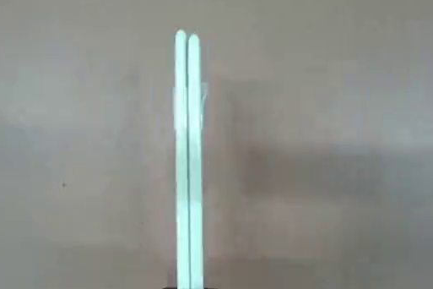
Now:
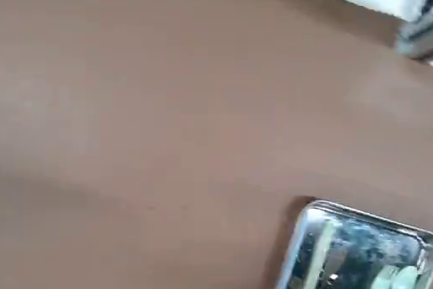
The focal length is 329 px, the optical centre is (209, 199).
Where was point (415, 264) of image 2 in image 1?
out of view
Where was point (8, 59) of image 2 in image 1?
out of view
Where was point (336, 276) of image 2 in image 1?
out of view
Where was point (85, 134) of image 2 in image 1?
[292, 54]
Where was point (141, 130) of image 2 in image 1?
[401, 21]
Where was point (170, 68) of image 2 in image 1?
out of view
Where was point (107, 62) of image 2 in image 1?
out of view
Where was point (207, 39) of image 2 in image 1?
out of view
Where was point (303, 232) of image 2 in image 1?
out of view
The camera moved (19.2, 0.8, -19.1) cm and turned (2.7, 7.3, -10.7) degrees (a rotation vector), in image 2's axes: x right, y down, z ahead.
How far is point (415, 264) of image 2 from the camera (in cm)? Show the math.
In image 1: out of view, so can't triangulate
Depth by eye ≈ 45.5 cm
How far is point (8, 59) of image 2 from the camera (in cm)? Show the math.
In image 1: out of view, so can't triangulate
Depth by eye ≈ 38.5 cm
